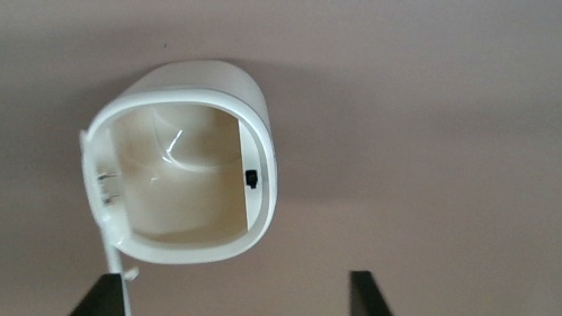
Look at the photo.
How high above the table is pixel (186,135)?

about 2.9 centimeters

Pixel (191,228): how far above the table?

about 10.5 centimeters

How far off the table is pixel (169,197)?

about 7.2 centimeters

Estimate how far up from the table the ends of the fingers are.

about 26.1 centimeters

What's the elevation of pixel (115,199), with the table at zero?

about 13.2 centimeters

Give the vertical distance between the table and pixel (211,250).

about 13.4 centimeters

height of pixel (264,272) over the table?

about 0.0 centimeters

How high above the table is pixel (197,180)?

about 4.7 centimeters

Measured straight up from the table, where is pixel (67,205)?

about 0.0 centimeters

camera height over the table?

about 38.7 centimeters

